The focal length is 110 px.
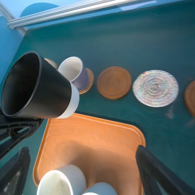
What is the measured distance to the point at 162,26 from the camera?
399 millimetres

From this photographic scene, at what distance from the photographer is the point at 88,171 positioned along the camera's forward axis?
315 millimetres

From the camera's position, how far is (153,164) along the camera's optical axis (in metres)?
0.083

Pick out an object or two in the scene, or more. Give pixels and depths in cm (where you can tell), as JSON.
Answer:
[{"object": "black cup", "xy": [38, 86], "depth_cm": 11.7}, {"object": "lavender cup", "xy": [75, 72]}]

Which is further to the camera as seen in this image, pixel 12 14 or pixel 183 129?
pixel 12 14

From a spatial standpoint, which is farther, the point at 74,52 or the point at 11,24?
the point at 11,24

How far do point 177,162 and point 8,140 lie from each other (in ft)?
1.110

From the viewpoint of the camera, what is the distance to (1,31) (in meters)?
0.533

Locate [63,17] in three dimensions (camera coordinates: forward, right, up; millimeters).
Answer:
(530, -180, 396)

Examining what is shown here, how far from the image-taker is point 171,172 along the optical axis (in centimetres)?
7.7

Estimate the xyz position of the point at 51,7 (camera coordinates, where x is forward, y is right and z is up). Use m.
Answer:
(0.509, -0.238, 0.437)

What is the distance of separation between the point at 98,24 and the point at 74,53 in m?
0.163

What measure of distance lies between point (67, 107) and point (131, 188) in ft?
0.792

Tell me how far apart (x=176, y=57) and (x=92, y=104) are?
28.1 centimetres

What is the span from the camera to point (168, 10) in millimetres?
412

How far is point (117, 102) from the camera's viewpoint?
357mm

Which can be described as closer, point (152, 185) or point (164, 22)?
point (152, 185)

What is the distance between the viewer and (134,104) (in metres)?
0.343
